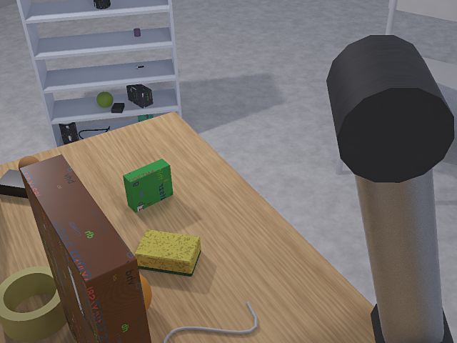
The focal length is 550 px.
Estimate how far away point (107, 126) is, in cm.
286.2
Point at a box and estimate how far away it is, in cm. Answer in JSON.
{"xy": [148, 185], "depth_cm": 100.1}
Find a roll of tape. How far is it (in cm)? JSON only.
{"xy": [36, 320], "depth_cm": 76.9}
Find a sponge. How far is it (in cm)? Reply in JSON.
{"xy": [168, 252], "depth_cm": 88.2}
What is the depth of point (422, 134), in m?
0.423
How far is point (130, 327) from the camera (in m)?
0.555
